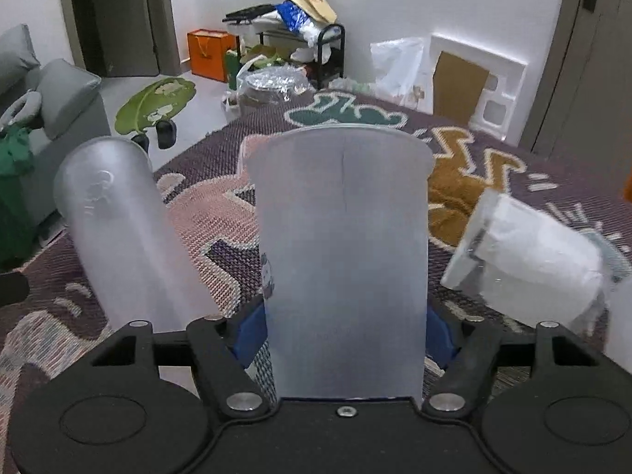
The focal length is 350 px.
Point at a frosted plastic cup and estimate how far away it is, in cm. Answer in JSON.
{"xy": [343, 256], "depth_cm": 10.0}
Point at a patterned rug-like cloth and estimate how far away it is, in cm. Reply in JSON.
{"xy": [207, 210], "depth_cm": 26.5}
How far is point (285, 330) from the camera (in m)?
0.106
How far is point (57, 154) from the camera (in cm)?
99.7
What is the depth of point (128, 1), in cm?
185.1
